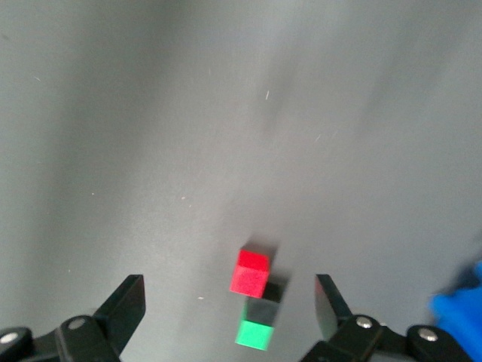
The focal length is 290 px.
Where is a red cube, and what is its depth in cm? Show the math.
Pixel: (251, 269)
Edges: (245, 294), (256, 253)
Apparent size = sqrt((256 - 245)^2 + (294 - 253)^2) = 42 px
Actual size ≈ 4.5 cm
Distance = focal length * actual size / apparent size = 290 * 4.5 / 42 = 31.1 cm
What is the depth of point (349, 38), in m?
0.28
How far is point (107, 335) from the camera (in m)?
0.11
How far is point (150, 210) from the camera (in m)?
0.33
